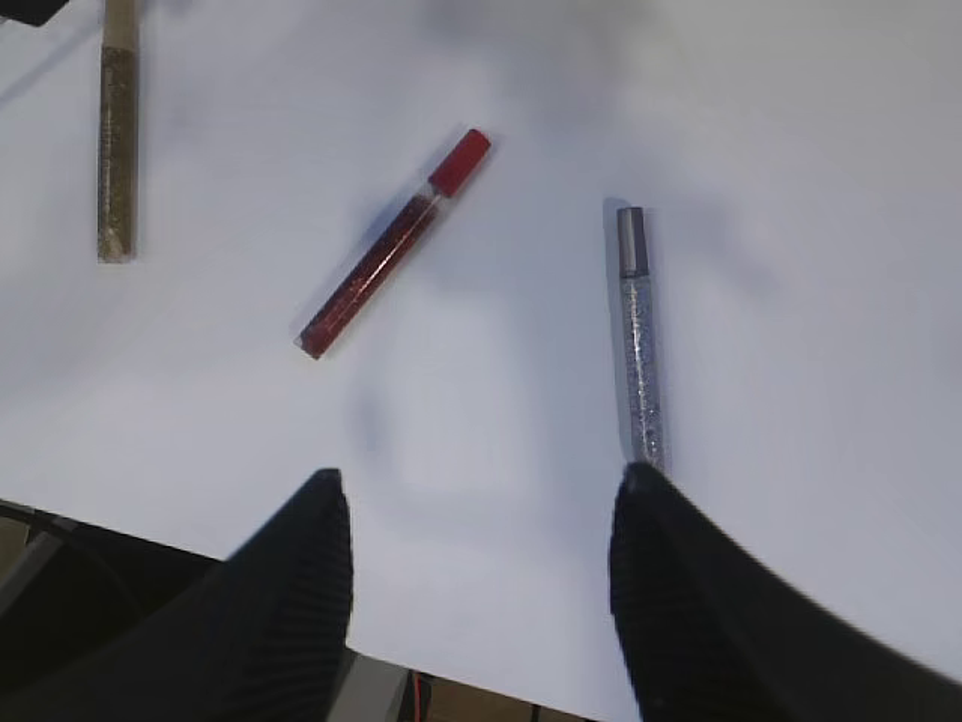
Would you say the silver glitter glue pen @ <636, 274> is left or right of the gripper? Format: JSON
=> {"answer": "right"}
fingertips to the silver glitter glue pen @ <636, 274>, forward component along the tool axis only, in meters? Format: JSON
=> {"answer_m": 0.221}
